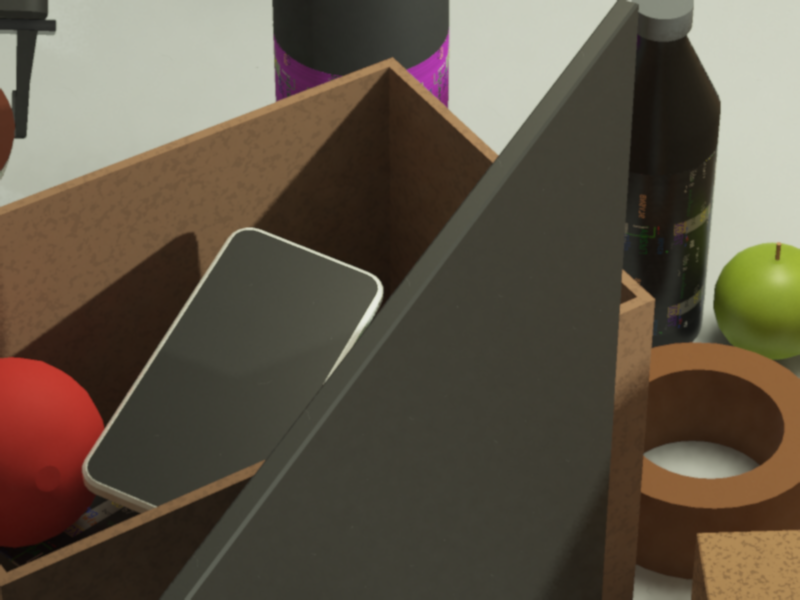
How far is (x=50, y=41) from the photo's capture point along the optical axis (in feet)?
5.68

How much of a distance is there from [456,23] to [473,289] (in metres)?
0.78

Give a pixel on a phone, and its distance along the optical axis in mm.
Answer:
(232, 370), 1264 mm

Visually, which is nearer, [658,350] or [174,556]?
[174,556]

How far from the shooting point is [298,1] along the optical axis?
142.9 cm

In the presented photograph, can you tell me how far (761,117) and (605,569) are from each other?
0.44 metres

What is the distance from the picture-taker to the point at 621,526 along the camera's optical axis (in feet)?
4.26

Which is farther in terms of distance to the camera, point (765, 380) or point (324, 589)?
point (765, 380)

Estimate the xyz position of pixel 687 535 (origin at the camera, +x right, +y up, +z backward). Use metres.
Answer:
(0.134, -0.110, -1.384)

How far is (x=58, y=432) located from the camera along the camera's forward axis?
1236 millimetres

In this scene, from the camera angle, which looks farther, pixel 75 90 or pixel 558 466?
pixel 75 90

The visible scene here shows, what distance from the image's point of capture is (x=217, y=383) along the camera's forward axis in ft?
4.13

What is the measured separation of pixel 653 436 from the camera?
4.805 ft

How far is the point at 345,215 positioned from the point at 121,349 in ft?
0.40

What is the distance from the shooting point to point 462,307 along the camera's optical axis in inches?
38.63

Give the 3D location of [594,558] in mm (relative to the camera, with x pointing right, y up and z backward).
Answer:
(81, -107, -1230)

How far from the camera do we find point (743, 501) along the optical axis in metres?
1.37

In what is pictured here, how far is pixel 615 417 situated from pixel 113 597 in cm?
24.0
